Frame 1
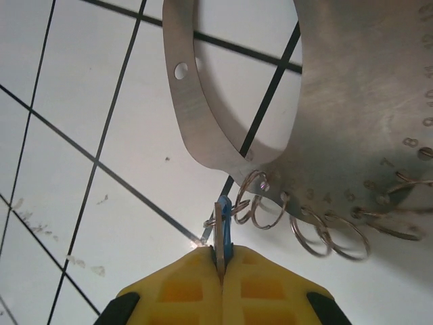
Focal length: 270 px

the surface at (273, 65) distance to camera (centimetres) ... 12.3
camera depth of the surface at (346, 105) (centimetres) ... 10.4
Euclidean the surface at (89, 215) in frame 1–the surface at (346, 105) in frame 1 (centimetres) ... 18.1
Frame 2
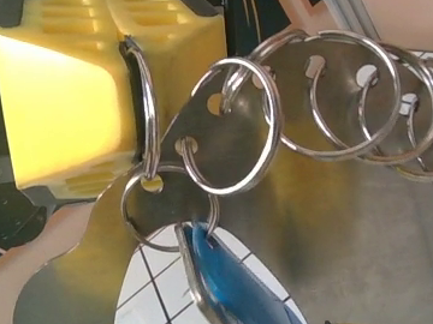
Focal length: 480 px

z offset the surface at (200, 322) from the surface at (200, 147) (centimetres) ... 41.4
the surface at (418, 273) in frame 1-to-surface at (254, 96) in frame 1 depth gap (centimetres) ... 3.0
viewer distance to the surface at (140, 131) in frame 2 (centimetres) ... 8.5
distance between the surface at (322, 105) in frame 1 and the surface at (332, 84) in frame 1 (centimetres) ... 0.9
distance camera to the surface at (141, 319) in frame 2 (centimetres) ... 58.2
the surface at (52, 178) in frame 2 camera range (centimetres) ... 9.6
